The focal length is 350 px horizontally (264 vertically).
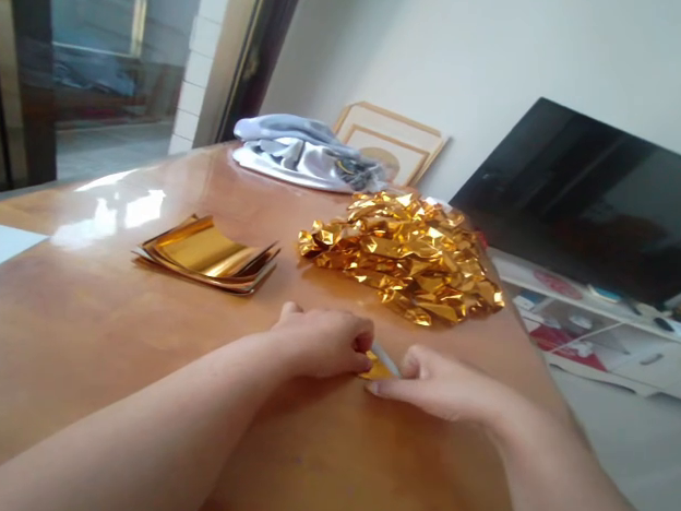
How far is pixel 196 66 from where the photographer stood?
1273 mm

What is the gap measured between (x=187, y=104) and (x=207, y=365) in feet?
4.97

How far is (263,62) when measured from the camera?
4.005 feet

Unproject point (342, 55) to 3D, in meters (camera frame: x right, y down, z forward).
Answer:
(0.007, -1.071, 1.408)

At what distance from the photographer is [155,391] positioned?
21.9cm

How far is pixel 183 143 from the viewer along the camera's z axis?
4.834ft

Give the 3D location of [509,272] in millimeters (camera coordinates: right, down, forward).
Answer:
(779, 109, 1609)

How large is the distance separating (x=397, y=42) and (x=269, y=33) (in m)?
0.50

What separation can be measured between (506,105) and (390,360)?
1.42 metres

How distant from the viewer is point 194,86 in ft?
4.30

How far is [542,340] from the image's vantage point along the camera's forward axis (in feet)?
5.84

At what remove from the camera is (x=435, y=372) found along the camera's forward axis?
1.062 ft

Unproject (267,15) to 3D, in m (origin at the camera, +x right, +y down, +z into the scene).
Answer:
(-0.229, -0.997, 1.092)

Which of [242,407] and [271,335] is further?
[271,335]

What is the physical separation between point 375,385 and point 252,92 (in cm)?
141.2

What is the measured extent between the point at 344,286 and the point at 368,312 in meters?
0.07

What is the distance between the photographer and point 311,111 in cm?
159.5

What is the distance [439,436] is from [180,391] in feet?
0.85

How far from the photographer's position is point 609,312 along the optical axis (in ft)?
5.22
